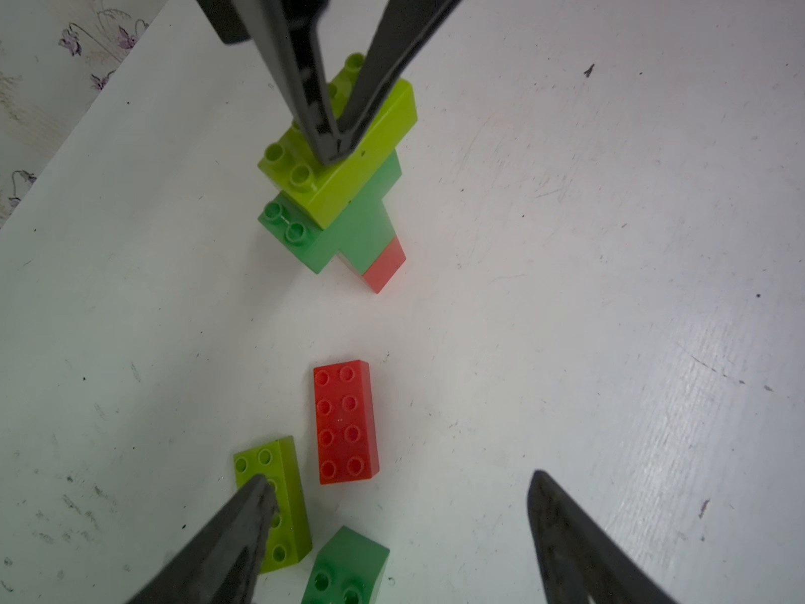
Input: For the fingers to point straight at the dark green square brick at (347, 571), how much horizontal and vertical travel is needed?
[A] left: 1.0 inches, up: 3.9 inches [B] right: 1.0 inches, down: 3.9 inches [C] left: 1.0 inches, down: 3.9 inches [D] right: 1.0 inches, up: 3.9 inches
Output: C
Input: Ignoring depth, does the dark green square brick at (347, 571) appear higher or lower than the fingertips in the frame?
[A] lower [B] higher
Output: A
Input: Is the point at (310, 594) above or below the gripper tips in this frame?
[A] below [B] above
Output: A
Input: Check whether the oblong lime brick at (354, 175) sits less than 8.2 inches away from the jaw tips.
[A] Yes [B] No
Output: A
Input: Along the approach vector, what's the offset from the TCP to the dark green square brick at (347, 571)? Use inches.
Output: 1.2 inches
